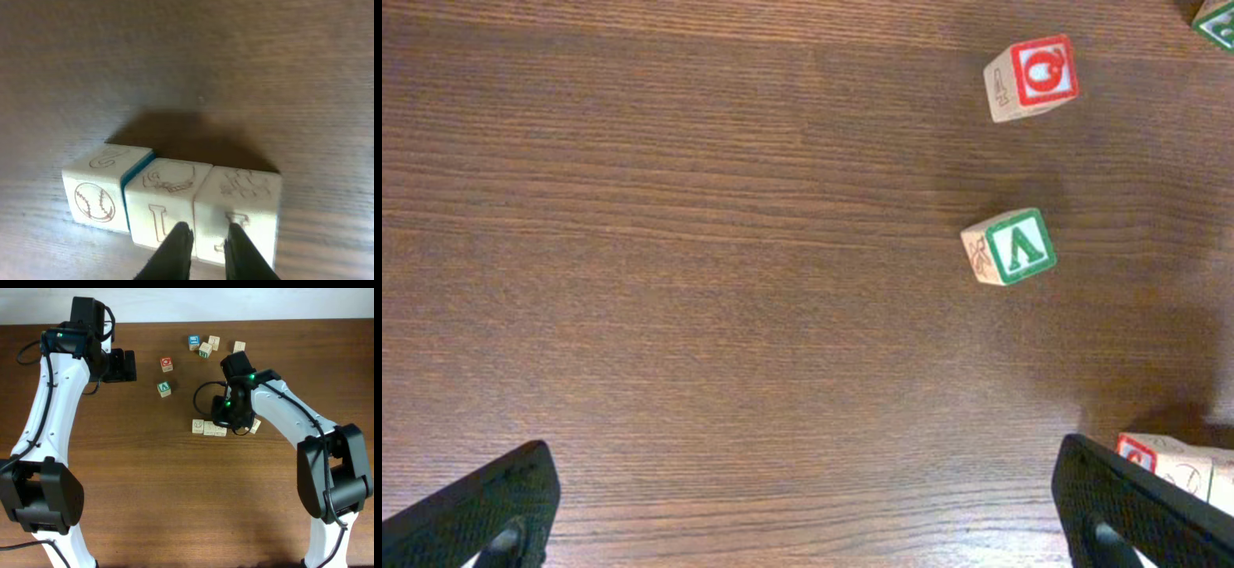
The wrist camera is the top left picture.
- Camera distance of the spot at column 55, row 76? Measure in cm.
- Approximately 14.3 cm
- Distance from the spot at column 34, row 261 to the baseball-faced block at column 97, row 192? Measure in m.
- Approximately 0.149 m
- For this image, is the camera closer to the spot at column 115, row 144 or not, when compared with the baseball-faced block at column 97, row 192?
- No
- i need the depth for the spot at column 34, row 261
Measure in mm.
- Approximately 217 mm
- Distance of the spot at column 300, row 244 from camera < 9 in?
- Yes
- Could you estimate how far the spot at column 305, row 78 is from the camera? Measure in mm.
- Approximately 99 mm
